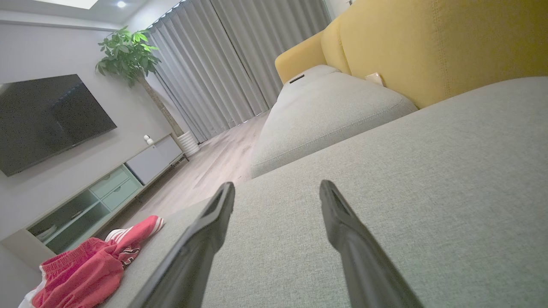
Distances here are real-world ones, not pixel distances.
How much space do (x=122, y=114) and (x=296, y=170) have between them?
11.186 feet

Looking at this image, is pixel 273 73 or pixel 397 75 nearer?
pixel 397 75

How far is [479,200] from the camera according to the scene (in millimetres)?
194

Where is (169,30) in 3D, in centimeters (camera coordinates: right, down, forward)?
(-176.9, -238.5, 347.7)

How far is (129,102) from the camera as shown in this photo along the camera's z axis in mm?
3108

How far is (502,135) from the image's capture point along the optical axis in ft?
0.803

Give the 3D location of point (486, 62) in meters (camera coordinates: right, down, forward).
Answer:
(0.476, -0.244, 0.444)

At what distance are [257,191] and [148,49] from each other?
12.412 feet

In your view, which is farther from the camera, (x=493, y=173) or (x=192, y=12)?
(x=192, y=12)

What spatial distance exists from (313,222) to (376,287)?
21.6 cm

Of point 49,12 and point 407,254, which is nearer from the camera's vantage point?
point 407,254

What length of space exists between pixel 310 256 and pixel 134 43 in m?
4.003

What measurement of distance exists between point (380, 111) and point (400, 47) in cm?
20.2

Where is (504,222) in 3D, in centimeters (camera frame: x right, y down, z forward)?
(19.6, 4.4, 16.9)

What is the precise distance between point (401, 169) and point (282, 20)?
12.558 feet

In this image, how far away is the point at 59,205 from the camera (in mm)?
1699

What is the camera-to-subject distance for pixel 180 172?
2949 millimetres

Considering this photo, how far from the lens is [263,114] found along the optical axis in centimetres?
365.4

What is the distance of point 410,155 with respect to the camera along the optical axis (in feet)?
0.962

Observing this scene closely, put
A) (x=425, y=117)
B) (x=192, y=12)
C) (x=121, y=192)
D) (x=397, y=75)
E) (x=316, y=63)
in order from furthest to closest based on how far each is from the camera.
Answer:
(x=192, y=12) → (x=316, y=63) → (x=121, y=192) → (x=397, y=75) → (x=425, y=117)

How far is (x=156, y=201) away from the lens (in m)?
2.238

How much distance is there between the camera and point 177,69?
3.785 metres

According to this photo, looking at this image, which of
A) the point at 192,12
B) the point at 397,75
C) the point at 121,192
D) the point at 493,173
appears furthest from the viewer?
the point at 192,12
